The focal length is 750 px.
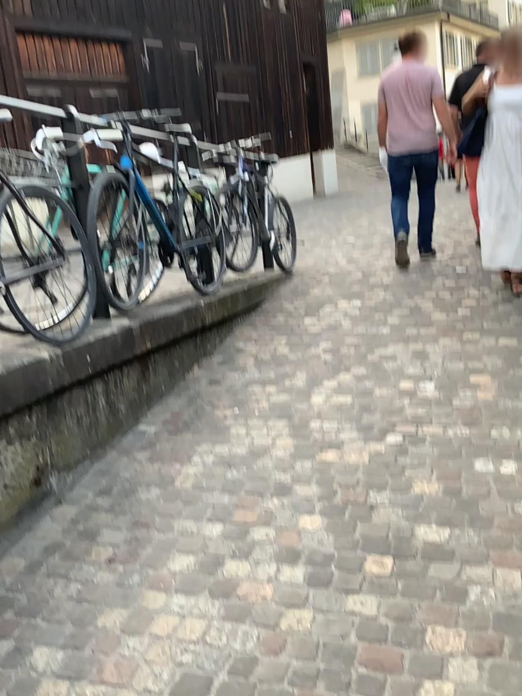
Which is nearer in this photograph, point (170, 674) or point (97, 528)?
point (170, 674)

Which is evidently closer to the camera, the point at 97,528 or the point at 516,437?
the point at 97,528

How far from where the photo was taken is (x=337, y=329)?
15.4 feet

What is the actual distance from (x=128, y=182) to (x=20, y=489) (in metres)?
1.74

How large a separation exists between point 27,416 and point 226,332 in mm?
2188

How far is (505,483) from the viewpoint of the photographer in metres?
2.75

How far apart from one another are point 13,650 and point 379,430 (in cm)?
173

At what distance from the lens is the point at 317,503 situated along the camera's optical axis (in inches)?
108

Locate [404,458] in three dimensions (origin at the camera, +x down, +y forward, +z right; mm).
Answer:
(438, 2999, 569)

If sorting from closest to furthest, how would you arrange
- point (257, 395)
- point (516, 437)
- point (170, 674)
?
point (170, 674), point (516, 437), point (257, 395)

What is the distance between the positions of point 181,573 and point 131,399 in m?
1.39

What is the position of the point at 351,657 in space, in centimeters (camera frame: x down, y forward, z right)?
(82, 201, 24)

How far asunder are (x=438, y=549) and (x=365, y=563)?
0.79 ft

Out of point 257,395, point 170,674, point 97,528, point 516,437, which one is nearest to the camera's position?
point 170,674

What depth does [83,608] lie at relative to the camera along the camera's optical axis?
7.58ft

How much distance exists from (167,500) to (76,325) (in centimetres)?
86

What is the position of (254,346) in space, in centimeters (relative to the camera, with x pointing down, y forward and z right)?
(-1, 455, -4)

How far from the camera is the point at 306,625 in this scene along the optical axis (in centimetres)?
214

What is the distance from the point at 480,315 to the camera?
185 inches

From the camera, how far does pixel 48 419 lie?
2950 millimetres

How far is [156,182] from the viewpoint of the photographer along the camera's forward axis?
14.2 ft

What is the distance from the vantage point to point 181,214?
15.6 ft
